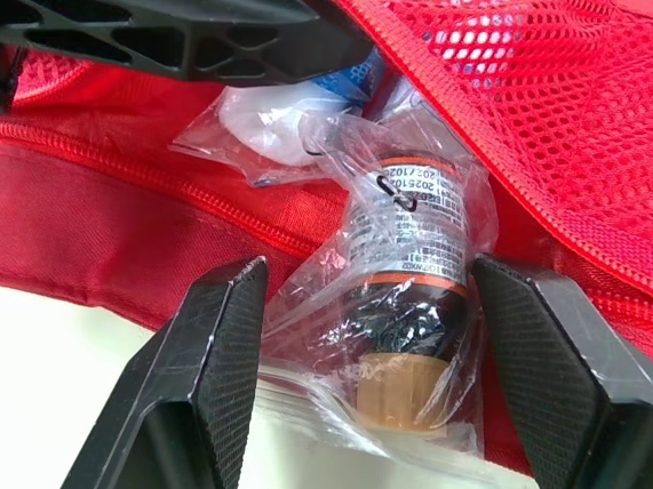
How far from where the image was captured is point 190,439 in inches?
2.42

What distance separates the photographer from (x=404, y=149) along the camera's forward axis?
0.11 m

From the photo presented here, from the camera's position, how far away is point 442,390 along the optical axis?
0.294 ft

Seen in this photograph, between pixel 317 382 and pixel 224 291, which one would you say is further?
pixel 317 382

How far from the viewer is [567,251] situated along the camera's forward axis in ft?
0.32

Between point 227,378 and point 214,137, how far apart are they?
7.6 centimetres

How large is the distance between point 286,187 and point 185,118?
0.04 m

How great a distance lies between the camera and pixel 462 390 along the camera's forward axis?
0.302 ft

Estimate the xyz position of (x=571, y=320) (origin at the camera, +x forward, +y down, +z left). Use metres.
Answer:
(0.067, 0.011, -0.037)

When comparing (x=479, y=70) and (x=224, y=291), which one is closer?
(x=224, y=291)

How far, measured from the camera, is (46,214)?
11.5 cm

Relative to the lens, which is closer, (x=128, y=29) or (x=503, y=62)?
(x=128, y=29)

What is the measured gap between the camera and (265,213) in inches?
4.69

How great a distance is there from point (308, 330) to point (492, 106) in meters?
0.07

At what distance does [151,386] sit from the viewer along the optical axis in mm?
60

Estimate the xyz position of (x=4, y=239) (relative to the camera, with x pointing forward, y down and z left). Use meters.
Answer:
(0.111, -0.001, 0.082)

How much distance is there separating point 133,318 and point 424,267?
0.07m

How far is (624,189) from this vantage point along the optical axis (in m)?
0.10

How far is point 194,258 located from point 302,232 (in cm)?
2.9

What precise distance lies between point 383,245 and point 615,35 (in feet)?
0.34

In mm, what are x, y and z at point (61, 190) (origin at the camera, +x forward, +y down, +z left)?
(117, -15, 71)
